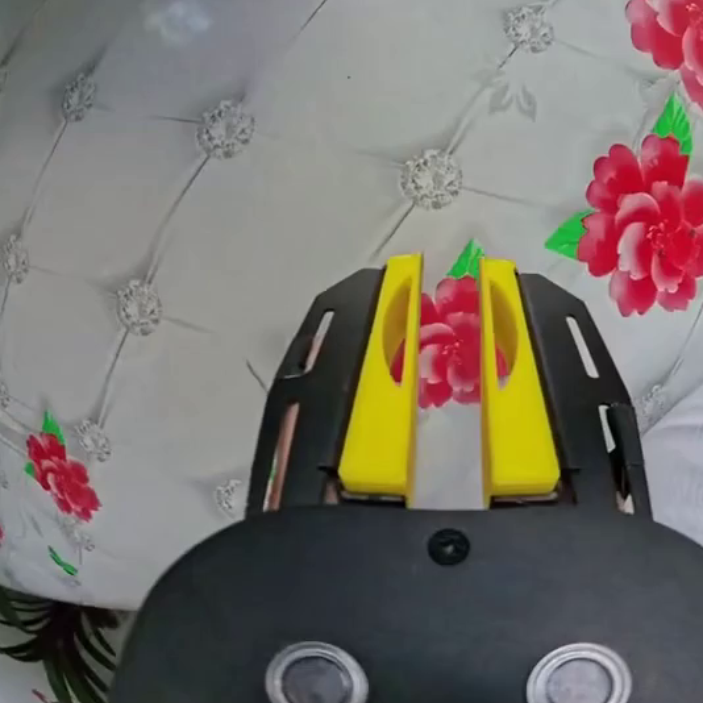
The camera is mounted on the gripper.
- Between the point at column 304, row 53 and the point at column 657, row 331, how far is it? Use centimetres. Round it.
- Roughly 31 cm in a straight line.
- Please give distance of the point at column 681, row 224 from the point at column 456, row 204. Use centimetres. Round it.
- About 18 cm, straight-line.
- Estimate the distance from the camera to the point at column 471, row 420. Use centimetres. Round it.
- Around 24 cm.
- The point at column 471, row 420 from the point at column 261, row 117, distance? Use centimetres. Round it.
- Around 23 cm.
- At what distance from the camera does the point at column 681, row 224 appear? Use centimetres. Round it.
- It's about 19 cm away.
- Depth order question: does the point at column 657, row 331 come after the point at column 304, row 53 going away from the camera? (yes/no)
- yes
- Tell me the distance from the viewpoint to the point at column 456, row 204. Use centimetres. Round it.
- Looks like 20 cm.
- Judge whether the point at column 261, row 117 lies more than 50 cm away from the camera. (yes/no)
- no
